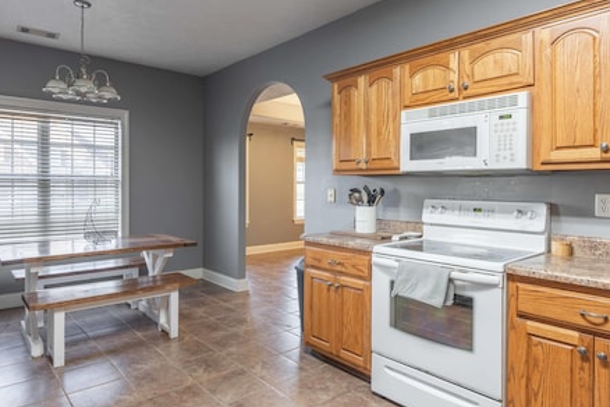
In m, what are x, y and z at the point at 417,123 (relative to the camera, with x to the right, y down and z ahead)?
(0.70, -0.50, 2.67)

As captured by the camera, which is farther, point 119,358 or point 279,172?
point 279,172

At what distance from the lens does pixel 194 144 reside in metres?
5.54

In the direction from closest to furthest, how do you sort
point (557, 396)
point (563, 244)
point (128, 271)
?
1. point (557, 396)
2. point (563, 244)
3. point (128, 271)

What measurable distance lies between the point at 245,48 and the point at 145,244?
7.62ft

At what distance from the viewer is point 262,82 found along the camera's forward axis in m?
4.58

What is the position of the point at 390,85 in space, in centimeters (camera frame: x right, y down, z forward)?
(57, -79, 285)

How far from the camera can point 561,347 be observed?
186cm

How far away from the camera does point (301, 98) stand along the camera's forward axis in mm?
4051

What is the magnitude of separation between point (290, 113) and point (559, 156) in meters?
5.57

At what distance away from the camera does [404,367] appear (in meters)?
2.43

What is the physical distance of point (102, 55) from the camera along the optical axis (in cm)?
463

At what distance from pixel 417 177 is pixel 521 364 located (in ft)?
4.82

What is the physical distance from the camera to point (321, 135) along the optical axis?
3.85m

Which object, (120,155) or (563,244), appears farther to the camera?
(120,155)

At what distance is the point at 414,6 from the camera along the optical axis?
3.11 m

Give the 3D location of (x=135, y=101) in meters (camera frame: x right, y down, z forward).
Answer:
(-2.06, -1.24, 5.00)

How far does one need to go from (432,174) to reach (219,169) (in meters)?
3.09

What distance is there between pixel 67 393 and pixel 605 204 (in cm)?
321

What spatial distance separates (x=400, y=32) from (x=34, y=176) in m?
3.93

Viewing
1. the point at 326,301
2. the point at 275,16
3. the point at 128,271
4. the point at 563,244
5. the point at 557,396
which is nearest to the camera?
the point at 557,396

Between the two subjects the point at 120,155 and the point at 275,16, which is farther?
the point at 120,155

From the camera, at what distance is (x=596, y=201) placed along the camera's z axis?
89.8 inches
